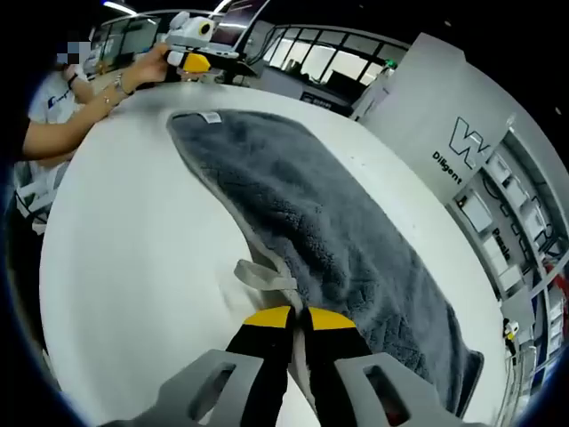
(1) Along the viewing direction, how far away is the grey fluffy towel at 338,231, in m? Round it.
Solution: Approximately 0.22 m.
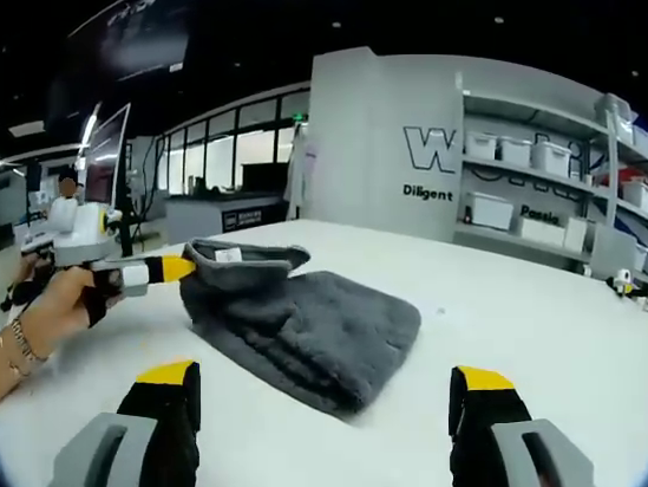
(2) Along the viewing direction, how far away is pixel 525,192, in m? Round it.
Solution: Approximately 1.84 m.
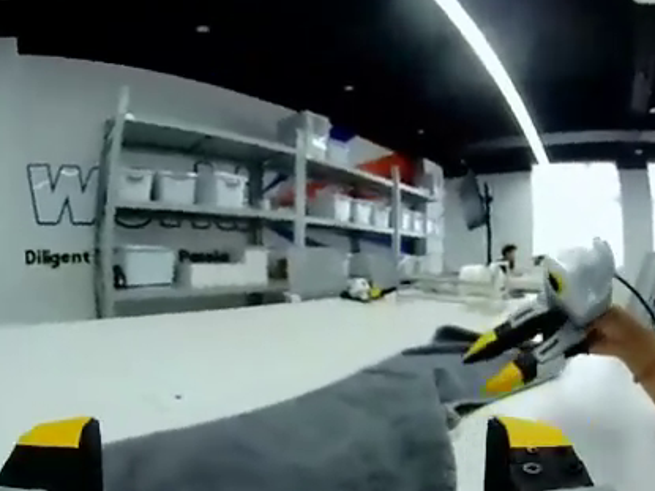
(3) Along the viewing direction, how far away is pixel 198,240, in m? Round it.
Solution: Approximately 2.73 m.
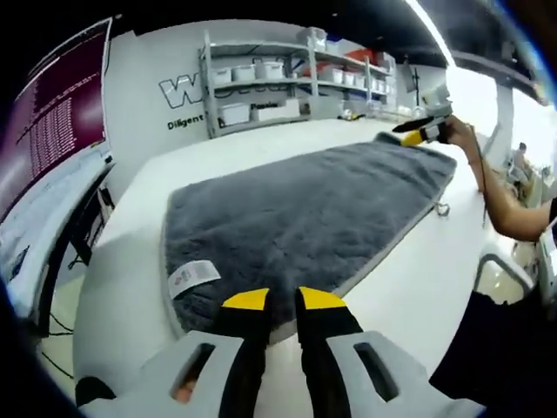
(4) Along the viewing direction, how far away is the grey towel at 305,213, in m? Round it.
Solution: Approximately 0.23 m.
